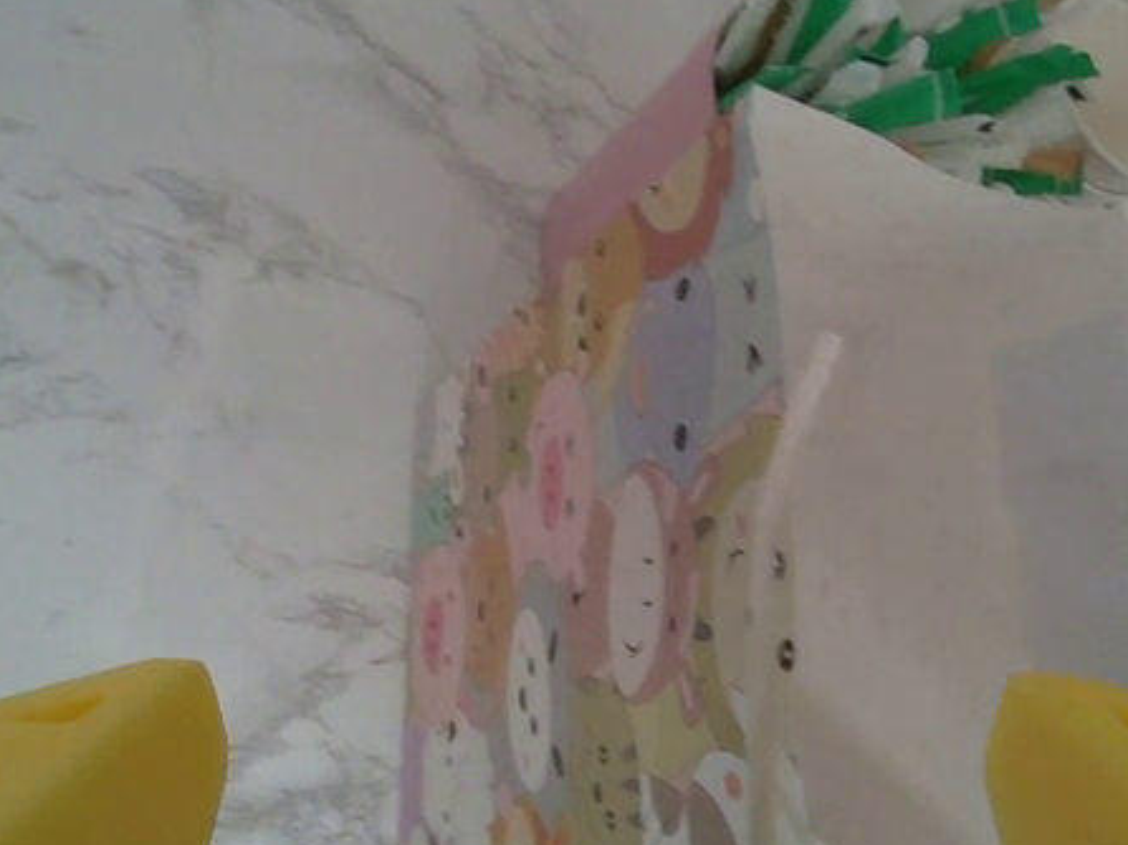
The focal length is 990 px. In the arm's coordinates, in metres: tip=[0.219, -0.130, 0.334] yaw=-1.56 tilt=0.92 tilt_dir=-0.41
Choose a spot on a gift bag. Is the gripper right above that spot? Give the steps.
Gift bag: pixel (560, 704)
Where the gripper would land: (206, 713)
Error right in the picture ≈ 0.069 m
Error up in the picture ≈ 0.004 m
Picture right, in the arm's axes = (cos(yaw), sin(yaw)) = (cos(-1.56), sin(-1.56)) = (0.011, -1.000)
Picture up, in the arm's axes = (-sin(yaw), cos(yaw)) = (1.000, 0.011)
Move = error right × picture right + error up × picture up = 0.069 × (0.011, -1.000) + 0.004 × (1.000, 0.011) = (0.005, -0.069) m
New position = tip + move = (0.219, -0.130) + (0.005, -0.069) = (0.224, -0.199) m
Distance to move = √(0.005² + (-0.069)²) = 0.069 m
Lined up (within 0.02 m)? 0.069 ≥ 0.02, so no
